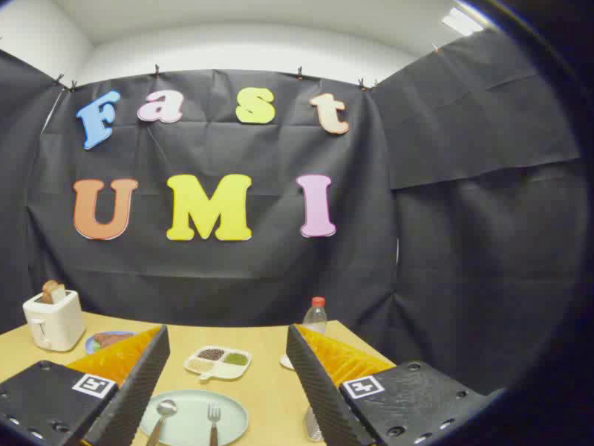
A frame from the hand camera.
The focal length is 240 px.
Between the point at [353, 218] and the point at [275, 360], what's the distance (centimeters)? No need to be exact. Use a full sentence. The 3D distance between the point at [353, 218] and the point at [275, 360] comes to 79 centimetres.
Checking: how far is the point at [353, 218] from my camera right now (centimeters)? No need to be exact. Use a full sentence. The camera is separated from the point at [353, 218] by 113 centimetres.
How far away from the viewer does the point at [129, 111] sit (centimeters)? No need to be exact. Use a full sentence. The z-distance from the camera to the point at [129, 111] is 83 centimetres.
